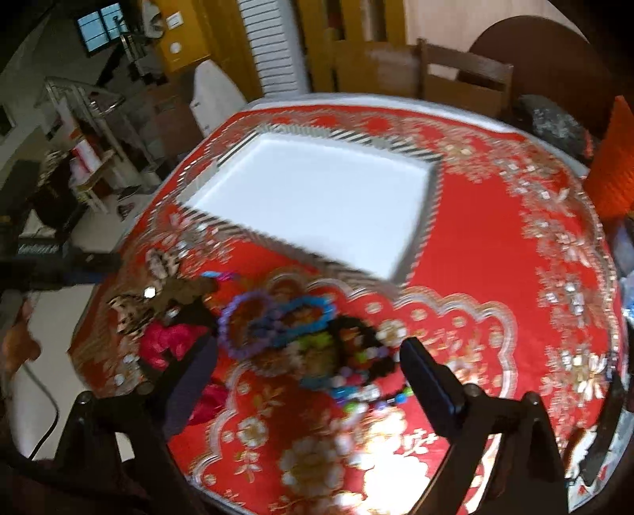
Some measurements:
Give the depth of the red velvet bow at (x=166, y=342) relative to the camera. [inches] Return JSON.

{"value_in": 7.3}

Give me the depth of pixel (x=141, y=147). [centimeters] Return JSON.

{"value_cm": 169.6}

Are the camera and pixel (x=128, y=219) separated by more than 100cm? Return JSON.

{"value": true}

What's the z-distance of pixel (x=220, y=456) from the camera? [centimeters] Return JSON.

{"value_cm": 16.5}

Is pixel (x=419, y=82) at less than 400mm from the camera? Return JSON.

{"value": false}

